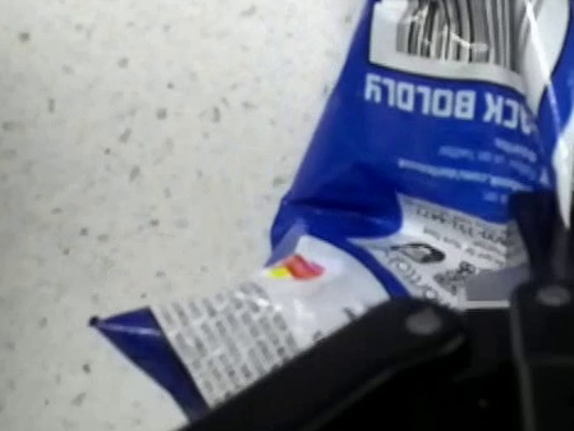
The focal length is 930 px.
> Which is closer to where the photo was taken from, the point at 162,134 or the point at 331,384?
the point at 331,384
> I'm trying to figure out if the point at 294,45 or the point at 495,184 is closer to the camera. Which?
the point at 495,184
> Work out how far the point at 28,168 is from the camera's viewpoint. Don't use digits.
twenty-two centimetres
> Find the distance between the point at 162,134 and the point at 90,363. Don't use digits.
six centimetres
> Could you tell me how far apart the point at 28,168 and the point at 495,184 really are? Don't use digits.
eleven centimetres
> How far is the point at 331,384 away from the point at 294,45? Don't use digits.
twelve centimetres
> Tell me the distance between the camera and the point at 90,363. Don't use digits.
twenty-two centimetres
